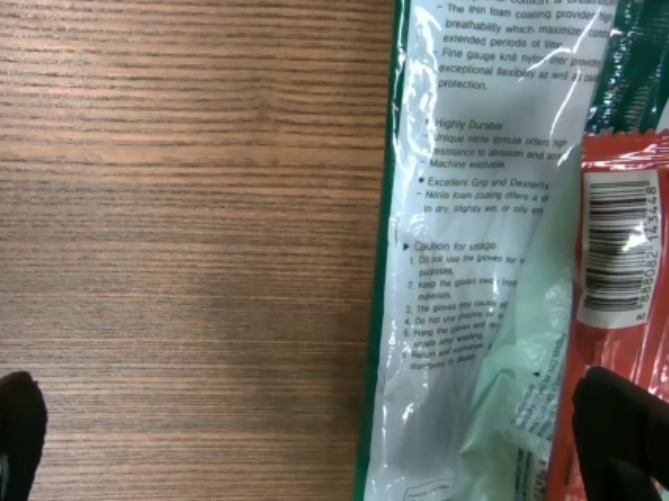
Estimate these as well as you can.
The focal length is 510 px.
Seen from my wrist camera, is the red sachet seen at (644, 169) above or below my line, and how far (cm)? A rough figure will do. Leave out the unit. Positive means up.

4

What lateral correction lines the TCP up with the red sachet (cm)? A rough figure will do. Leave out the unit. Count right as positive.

7

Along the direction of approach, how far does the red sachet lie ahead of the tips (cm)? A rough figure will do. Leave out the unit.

2

